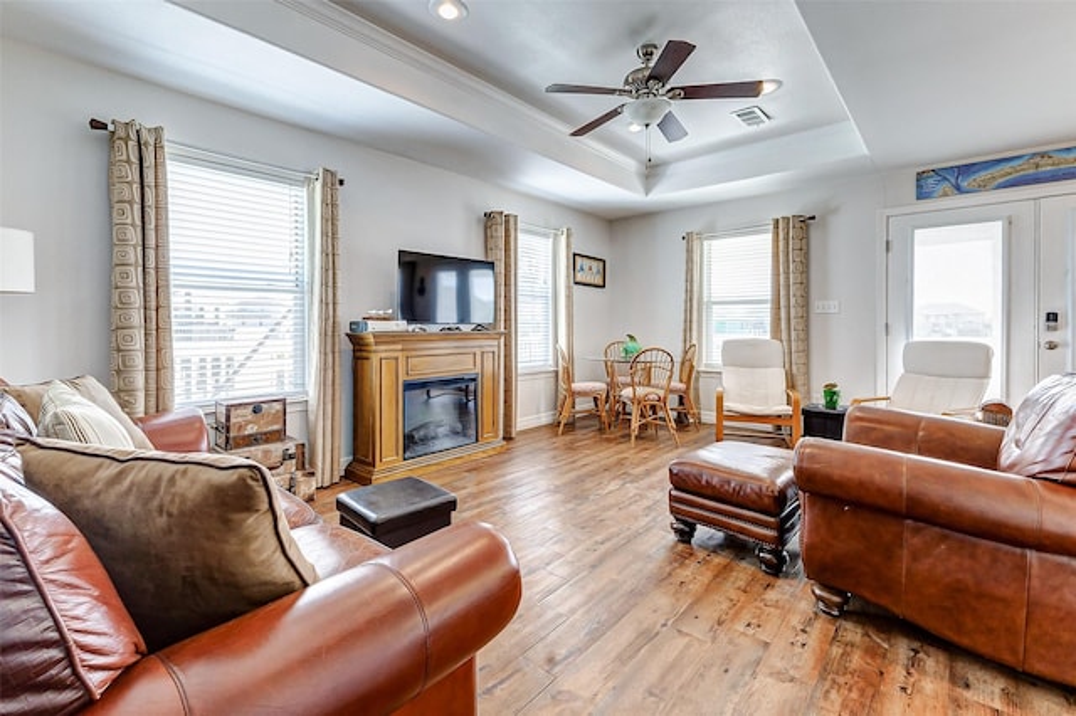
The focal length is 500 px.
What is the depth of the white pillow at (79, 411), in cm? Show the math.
Edges: (37, 424), (133, 444)
Physical span ~ 25.2 cm
Apparent span = sqrt((133 - 37)**2 + (444 - 424)**2) = 98 px
Depth = focal length * physical span / apparent span = 500 * 25.2 / 98 = 128.6 cm
